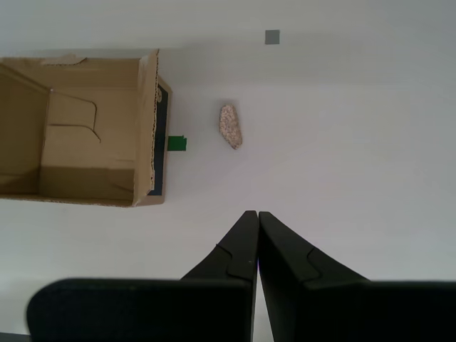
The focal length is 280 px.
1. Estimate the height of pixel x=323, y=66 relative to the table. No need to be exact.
0.00 m
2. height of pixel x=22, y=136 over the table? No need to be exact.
0.05 m
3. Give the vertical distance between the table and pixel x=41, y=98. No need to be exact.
0.02 m
